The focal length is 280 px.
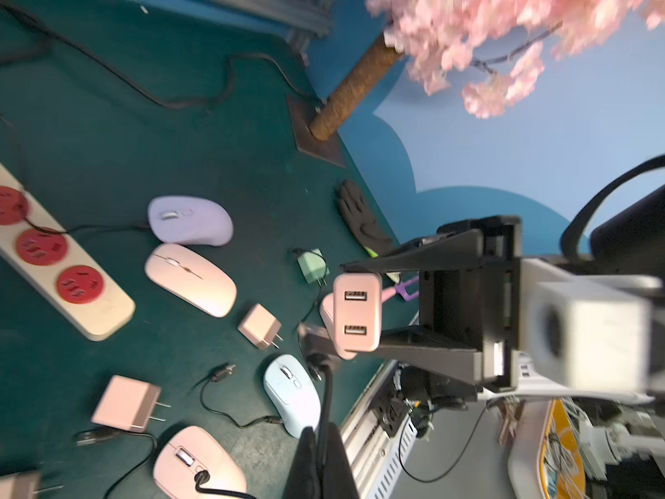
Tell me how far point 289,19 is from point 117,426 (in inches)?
27.99

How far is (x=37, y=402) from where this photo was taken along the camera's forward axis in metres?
0.222

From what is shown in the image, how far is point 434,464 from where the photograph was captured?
20.50 inches

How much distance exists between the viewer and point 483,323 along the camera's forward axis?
0.163 meters

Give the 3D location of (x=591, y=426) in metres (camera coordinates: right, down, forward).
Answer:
(0.994, 0.636, 1.077)

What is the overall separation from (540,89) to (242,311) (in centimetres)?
64.1

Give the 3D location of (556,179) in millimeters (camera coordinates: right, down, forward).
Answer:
(436, -124, 581)

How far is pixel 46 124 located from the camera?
309 millimetres

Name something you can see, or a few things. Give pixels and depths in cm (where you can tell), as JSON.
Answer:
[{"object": "purple mouse", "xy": [190, 221], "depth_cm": 34.9}, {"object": "flat pink mouse", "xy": [190, 279], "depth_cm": 32.8}, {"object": "black cable", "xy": [327, 398]}, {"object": "red-socketed power strip", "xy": [105, 320], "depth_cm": 26.0}, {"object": "blurred USB plug", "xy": [314, 342]}]

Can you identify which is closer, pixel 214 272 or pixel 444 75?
pixel 214 272

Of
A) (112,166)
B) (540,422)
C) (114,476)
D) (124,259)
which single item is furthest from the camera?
(540,422)

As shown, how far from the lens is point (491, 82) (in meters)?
0.470

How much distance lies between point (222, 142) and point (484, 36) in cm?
40.6

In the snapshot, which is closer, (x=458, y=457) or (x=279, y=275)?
(x=279, y=275)

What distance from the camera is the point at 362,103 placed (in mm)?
727

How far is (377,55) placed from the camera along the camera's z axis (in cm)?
51.2

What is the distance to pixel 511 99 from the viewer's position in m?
0.467

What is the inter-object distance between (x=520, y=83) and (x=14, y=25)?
0.662 meters
